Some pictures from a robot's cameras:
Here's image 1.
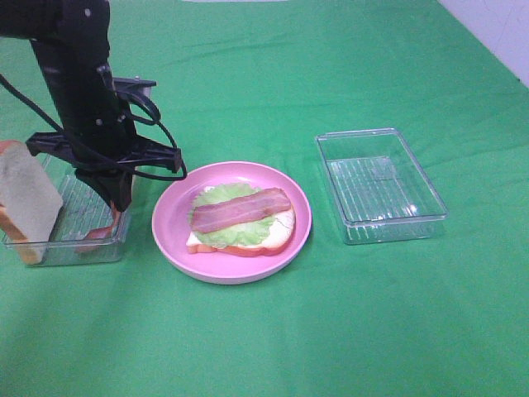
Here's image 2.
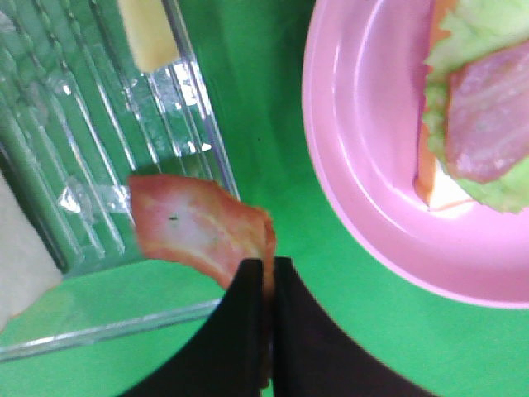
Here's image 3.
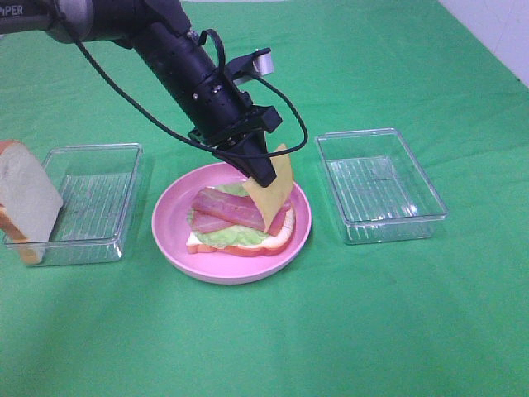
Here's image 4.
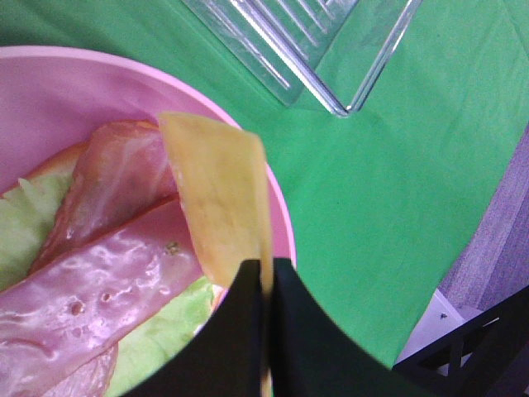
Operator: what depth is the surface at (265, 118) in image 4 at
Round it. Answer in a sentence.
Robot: That's 9in.
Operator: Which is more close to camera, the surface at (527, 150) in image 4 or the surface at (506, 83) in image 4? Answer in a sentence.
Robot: That's the surface at (506, 83) in image 4.
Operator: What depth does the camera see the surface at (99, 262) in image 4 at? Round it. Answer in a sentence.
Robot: The depth is 6in.
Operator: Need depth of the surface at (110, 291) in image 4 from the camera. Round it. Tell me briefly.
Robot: Around 6in.
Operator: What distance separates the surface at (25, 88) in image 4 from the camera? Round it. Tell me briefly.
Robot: About 6in from the camera.
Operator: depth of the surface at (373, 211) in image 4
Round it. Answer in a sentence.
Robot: I'd estimate 11in.
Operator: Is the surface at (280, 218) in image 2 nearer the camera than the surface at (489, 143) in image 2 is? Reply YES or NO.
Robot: NO
